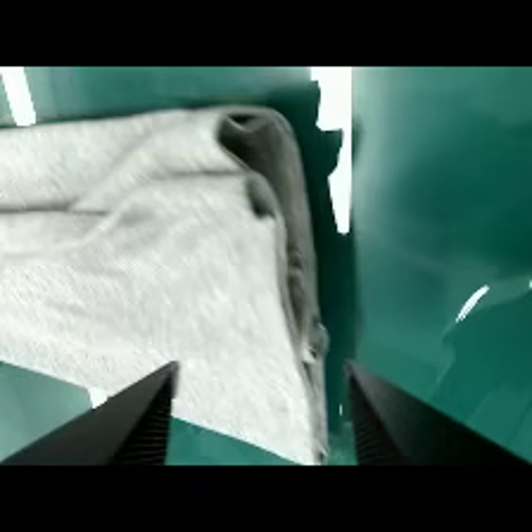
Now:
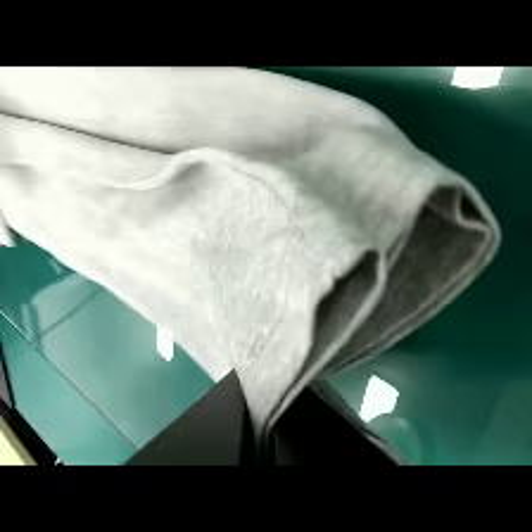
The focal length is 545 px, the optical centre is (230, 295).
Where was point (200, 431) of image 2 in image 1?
on the gripper
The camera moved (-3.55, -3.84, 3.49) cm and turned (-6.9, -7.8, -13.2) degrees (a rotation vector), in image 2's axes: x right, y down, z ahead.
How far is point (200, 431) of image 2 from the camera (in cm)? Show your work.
Same point in image 1: it moves with the camera, so can't triangulate
Depth ~ 11.8 cm
